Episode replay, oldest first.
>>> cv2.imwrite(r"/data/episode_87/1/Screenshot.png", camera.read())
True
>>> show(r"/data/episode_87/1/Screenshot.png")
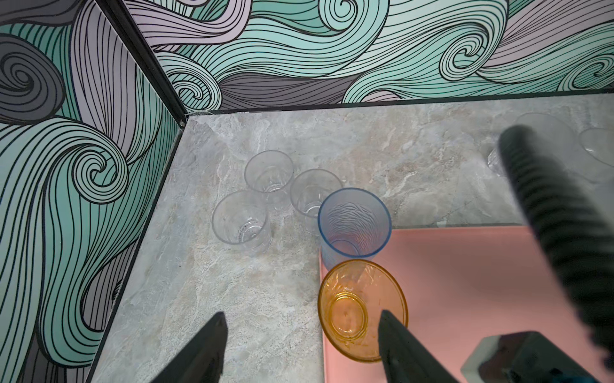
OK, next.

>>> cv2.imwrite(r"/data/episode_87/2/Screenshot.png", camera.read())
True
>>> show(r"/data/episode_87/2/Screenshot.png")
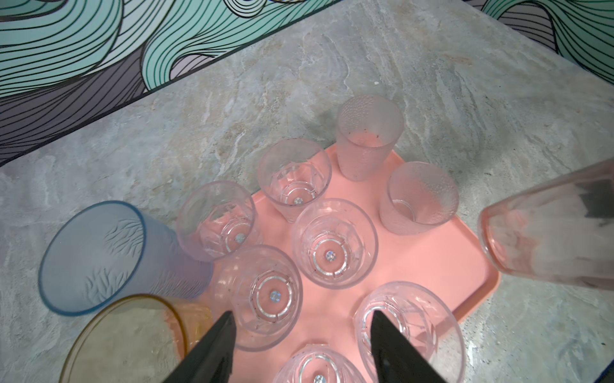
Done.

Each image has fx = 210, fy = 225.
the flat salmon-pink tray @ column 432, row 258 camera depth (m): 0.283
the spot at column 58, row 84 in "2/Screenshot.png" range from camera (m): 0.387
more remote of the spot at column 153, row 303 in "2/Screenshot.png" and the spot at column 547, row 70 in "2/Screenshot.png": spot at column 547, row 70 in "2/Screenshot.png"
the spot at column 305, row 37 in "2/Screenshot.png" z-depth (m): 0.481
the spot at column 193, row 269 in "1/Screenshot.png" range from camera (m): 0.373
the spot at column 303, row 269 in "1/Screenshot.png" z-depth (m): 0.362
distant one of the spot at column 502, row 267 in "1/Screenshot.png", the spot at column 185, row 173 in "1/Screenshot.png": spot at column 185, row 173 in "1/Screenshot.png"
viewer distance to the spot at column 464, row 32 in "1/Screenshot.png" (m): 0.461
